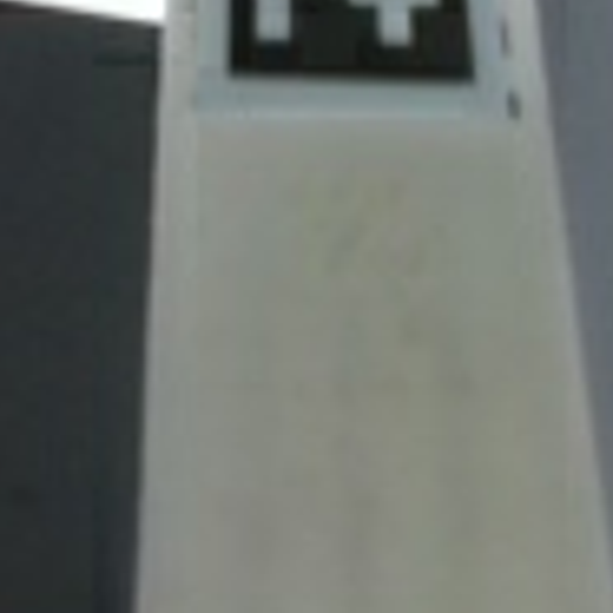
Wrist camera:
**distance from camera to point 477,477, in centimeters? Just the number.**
7.0

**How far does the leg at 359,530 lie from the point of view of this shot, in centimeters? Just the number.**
6.8

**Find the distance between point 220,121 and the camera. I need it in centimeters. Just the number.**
8.0

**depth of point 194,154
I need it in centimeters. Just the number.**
7.9

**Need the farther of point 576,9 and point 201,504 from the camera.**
point 576,9

